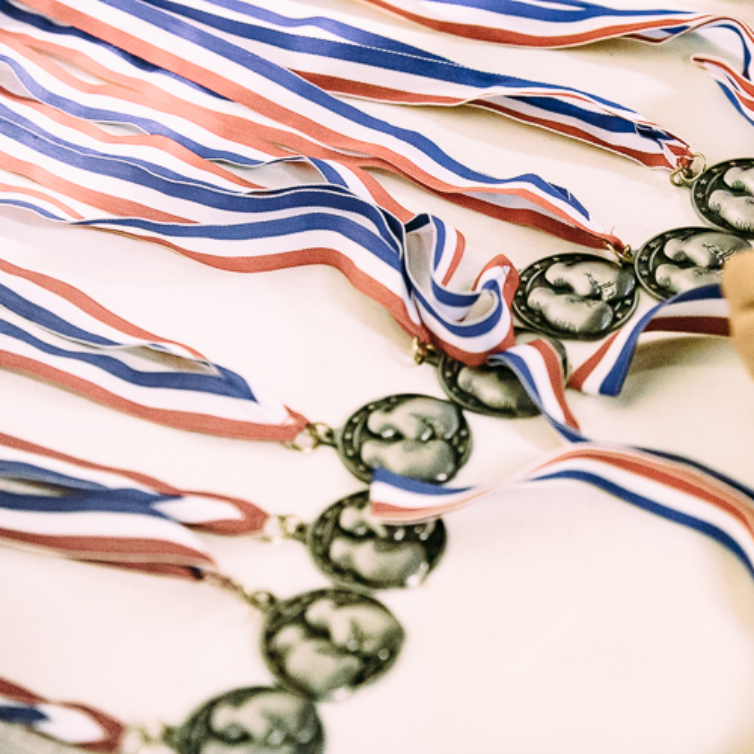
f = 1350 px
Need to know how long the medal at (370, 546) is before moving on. About 0.054 meters
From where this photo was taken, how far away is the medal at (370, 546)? About 0.472 meters
